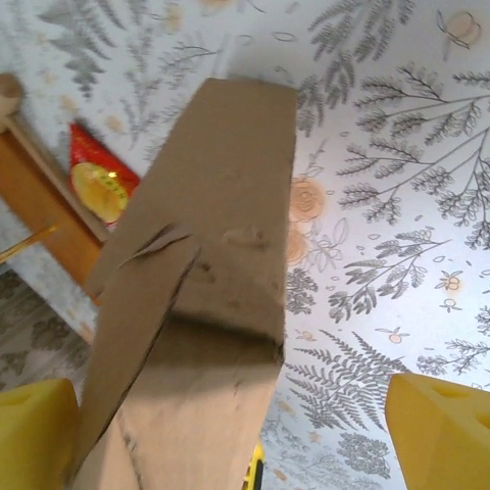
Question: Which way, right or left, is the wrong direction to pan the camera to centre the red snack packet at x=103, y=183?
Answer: right

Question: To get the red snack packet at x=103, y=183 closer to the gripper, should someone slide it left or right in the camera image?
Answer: right

